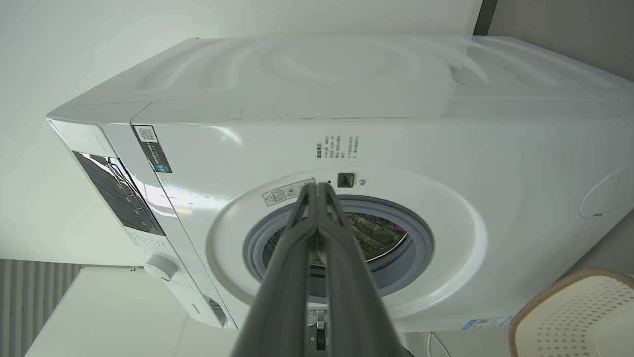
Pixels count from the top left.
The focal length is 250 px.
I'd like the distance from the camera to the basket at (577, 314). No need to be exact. 0.42 metres from the camera.
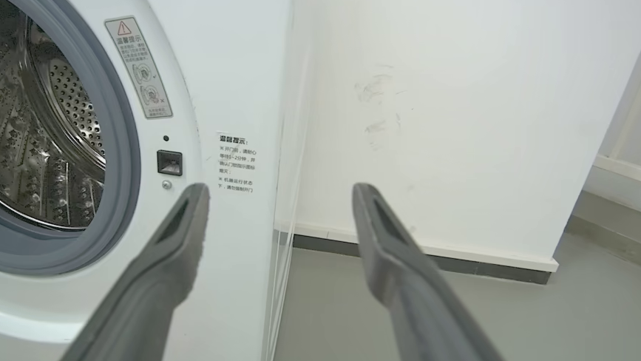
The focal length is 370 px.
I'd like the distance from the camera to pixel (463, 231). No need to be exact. 1.00 metres from the camera.
